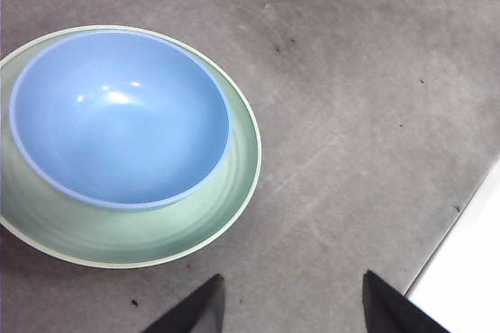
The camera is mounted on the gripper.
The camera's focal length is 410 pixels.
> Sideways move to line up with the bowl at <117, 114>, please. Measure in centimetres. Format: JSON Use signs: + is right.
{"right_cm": -13.0}
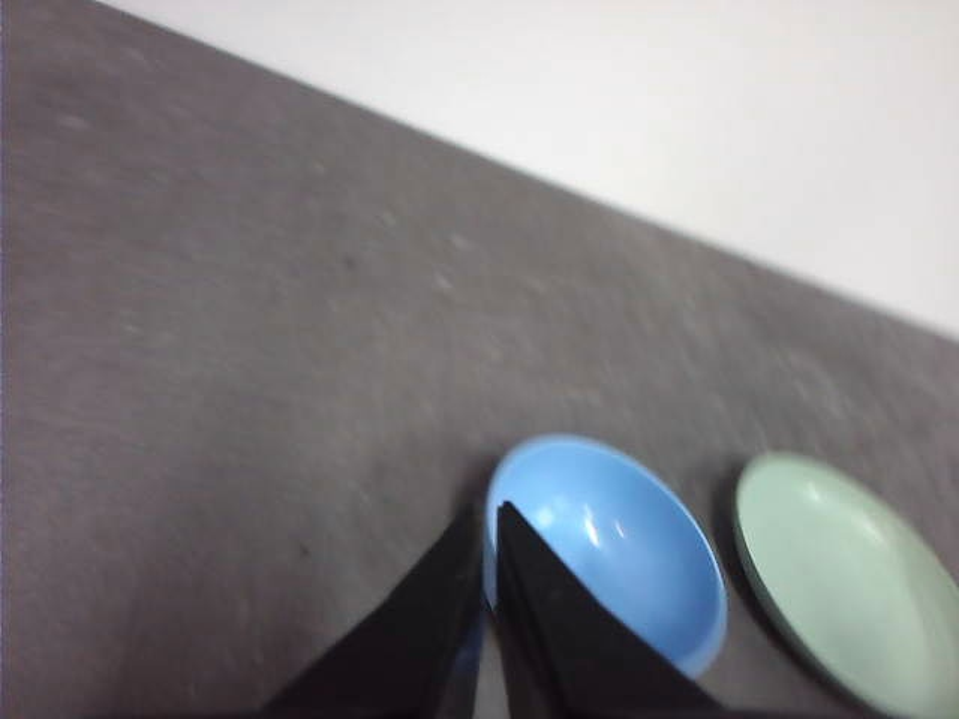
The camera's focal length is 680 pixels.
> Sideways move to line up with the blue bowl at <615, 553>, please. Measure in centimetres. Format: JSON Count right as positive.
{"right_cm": 7.1}
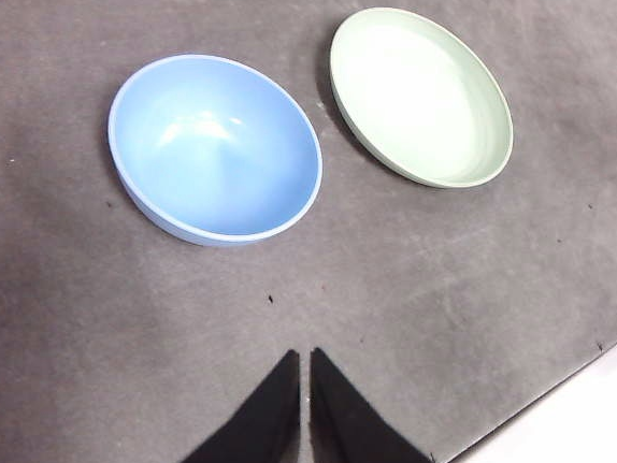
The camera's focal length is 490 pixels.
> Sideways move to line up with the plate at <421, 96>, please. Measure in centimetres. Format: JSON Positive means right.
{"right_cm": 11.5}
